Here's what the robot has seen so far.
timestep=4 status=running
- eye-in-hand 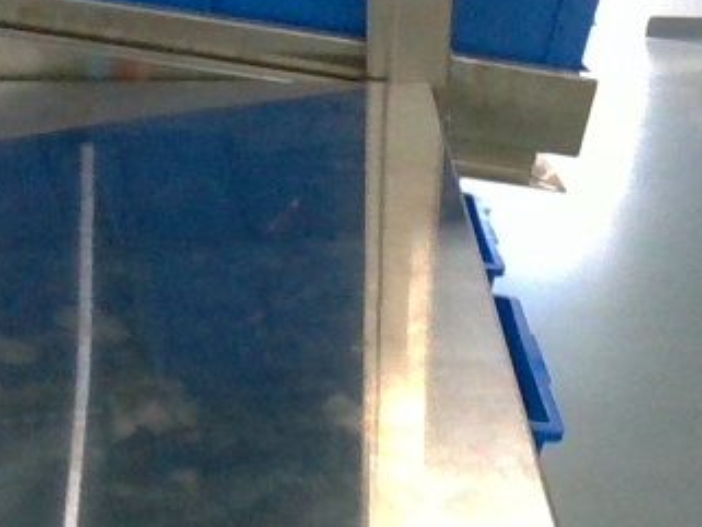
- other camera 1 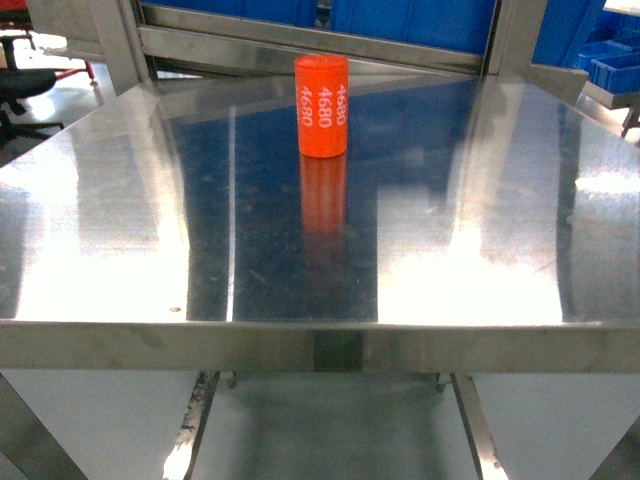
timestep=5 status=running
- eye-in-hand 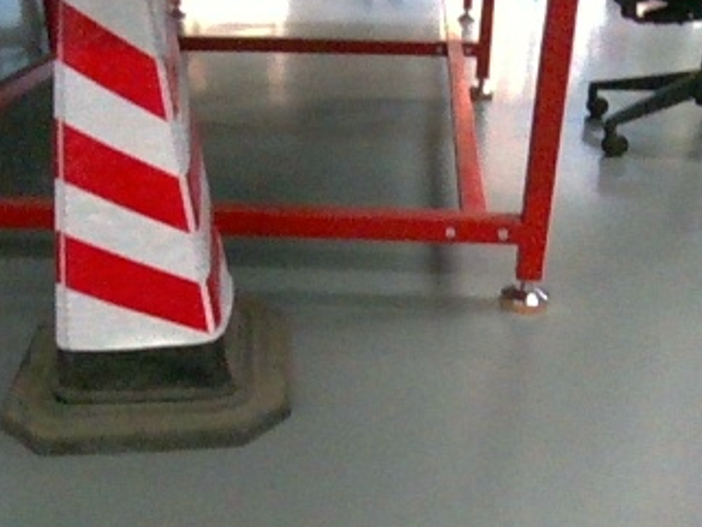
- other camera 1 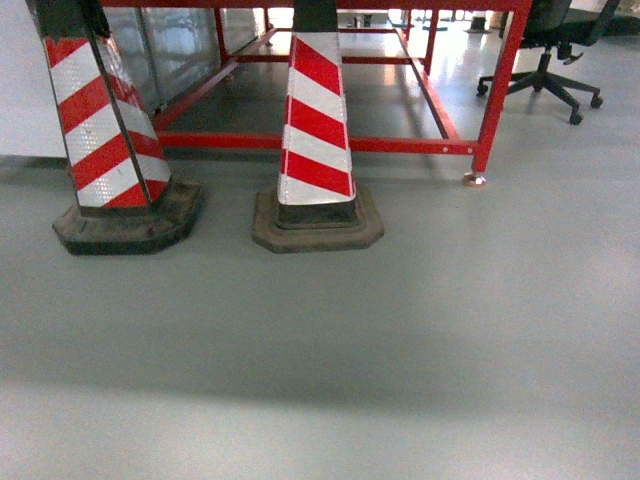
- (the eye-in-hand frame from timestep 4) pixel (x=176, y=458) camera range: 27 cm
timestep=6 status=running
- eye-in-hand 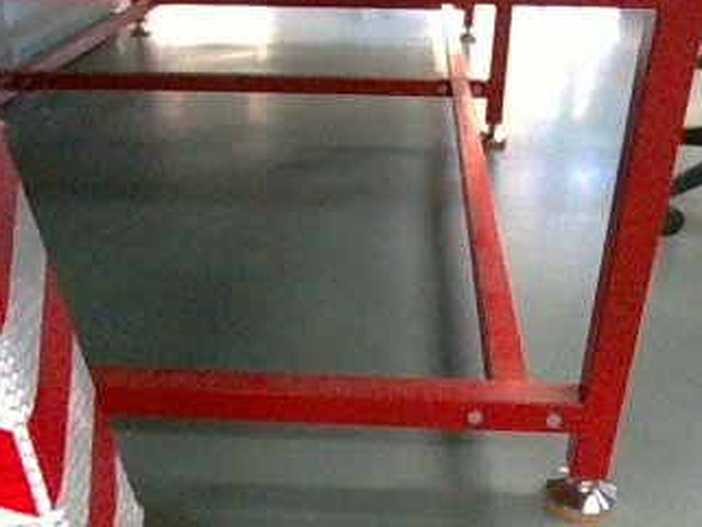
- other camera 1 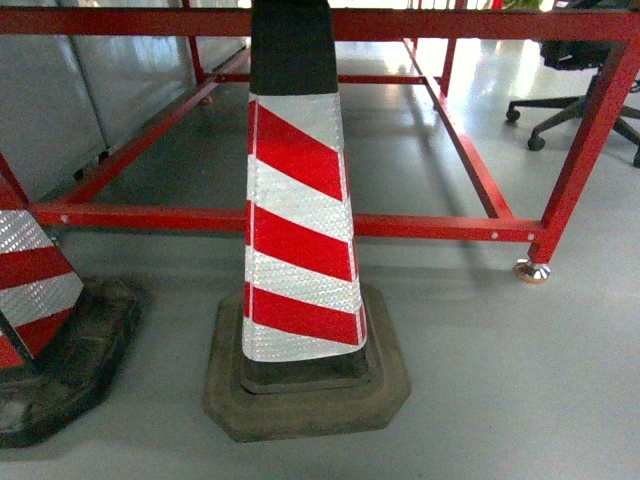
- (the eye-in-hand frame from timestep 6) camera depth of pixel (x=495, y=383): 93 cm
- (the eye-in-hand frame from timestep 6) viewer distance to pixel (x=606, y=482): 99 cm
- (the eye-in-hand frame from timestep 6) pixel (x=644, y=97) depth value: 75 cm
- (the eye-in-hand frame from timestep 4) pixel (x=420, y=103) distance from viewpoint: 65 cm
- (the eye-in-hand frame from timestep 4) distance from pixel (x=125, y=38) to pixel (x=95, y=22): 3 cm
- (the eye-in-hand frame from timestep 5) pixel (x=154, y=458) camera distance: 105 cm
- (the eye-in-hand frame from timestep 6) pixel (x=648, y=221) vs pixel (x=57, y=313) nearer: pixel (x=57, y=313)
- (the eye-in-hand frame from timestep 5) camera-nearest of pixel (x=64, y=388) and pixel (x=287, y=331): pixel (x=64, y=388)
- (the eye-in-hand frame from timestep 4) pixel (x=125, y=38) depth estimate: 74 cm
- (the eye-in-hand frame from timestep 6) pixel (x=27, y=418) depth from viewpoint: 58 cm
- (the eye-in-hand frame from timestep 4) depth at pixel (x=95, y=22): 74 cm
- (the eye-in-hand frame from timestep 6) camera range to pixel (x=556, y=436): 107 cm
